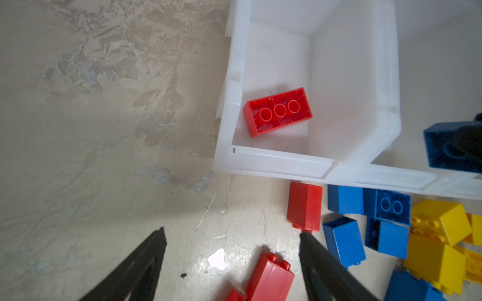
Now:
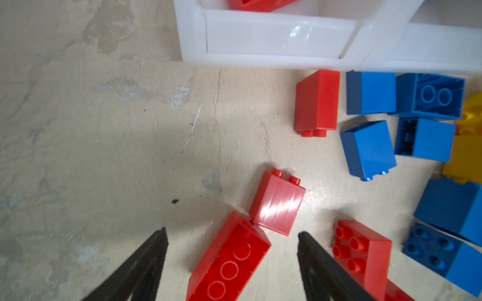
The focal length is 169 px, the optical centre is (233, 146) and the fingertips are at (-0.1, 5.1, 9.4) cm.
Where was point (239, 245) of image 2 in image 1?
out of view
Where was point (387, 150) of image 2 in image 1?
[358, 245]
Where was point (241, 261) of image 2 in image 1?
out of view
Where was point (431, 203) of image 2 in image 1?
[395, 292]
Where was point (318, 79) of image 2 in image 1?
[307, 190]
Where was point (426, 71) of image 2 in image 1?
[383, 188]
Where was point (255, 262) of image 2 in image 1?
out of view
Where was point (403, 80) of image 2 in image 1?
[368, 193]
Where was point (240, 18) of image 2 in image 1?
[257, 153]
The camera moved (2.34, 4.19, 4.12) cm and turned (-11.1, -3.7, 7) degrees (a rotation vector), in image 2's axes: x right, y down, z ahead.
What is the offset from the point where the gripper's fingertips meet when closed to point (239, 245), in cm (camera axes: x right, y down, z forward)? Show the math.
Match in image 1: out of view, so can't triangulate
Estimated depth ≈ 12.2 cm
Right of the camera ≈ 0.4 cm
Down from the camera ≈ 6.7 cm
Offset = (right, down, depth) - fingertips = (0.4, 6.7, 12.2) - (-0.1, 5.1, 9.4) = (0.5, 1.6, 2.8) cm
Between the fingers? no
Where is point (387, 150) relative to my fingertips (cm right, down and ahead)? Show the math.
Match in image 1: (358, 245)
Lens distortion: small, but non-square pixels can throw off triangulation
Estimated depth ≈ 14.2 cm
Right of the camera = (x - centre x) · depth / focal length = (387 - 233) · 14.2 / 169 = 12.9 cm
Down from the camera = (y - centre y) · depth / focal length = (150 - 146) · 14.2 / 169 = 0.3 cm
Offset = (right, down, depth) - fingertips = (12.9, 0.3, 14.2) - (-0.1, 5.1, 9.4) = (13.0, -4.8, 4.8) cm
Between the fingers? no
